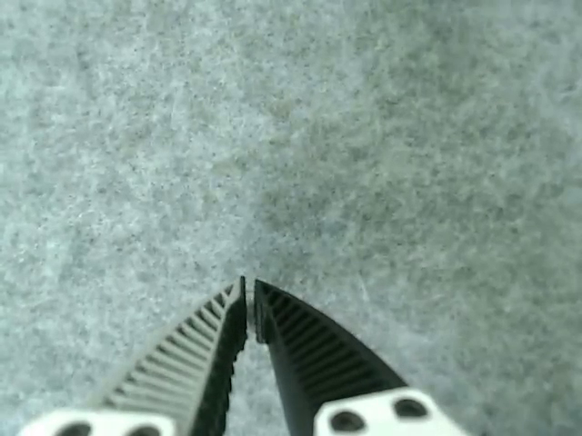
### What depth does the camera see the surface at (84, 34) at in inches? Just the number.
5.3

### how much behind the surface at (232, 336) is the surface at (44, 27)
Give it in inches. Just the number.
1.1

### Where along the depth axis is the surface at (212, 183), counting from the camera in inches? Just the number.
5.4

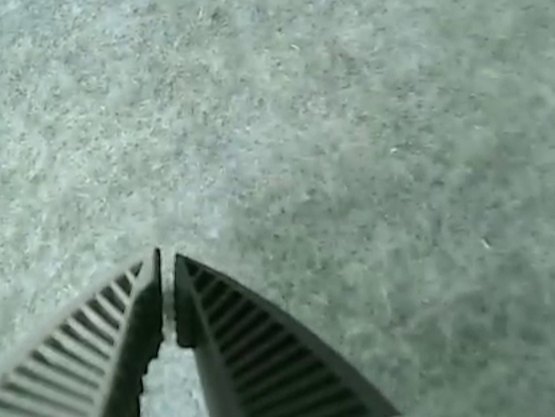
### What depth does the camera see the surface at (315, 87) at in inches? Just the number.
7.2

### Where along the depth axis is the surface at (283, 186), counting from the camera in inches? Just the number.
7.0

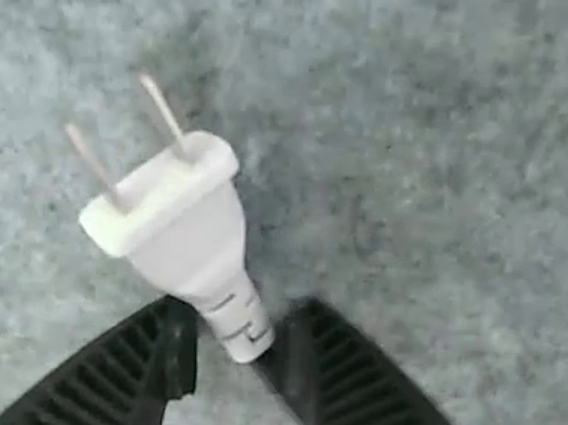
### What depth does the camera see the surface at (53, 392) at in inches? Just the number.
3.8

### Where along the depth axis is the surface at (388, 145), counting from the camera in inches? Just the number.
4.5

